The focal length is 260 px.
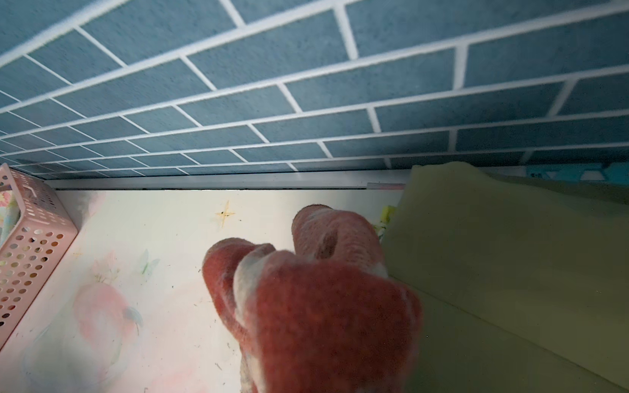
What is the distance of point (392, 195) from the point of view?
0.265 meters

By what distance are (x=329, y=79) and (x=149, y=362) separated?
14.51 inches

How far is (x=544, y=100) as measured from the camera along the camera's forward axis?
172 mm

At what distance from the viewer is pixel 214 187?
0.393 metres

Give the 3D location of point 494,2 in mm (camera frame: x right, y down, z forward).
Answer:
(87, -88, 125)

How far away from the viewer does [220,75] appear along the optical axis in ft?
0.676

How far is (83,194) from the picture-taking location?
1.715 ft

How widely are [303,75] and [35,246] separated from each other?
552mm

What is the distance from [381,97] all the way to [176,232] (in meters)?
0.334

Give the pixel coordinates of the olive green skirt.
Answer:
(516, 277)

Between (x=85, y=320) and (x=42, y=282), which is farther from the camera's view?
(x=42, y=282)

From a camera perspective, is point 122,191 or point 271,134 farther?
point 122,191

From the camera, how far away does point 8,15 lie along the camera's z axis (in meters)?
0.187

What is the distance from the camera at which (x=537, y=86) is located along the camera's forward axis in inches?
6.43

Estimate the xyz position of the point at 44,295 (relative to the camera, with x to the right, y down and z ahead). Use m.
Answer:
(-0.481, 0.165, 0.455)

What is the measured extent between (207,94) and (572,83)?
0.865ft

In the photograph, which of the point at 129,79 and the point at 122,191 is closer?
the point at 129,79

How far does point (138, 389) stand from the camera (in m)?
0.308
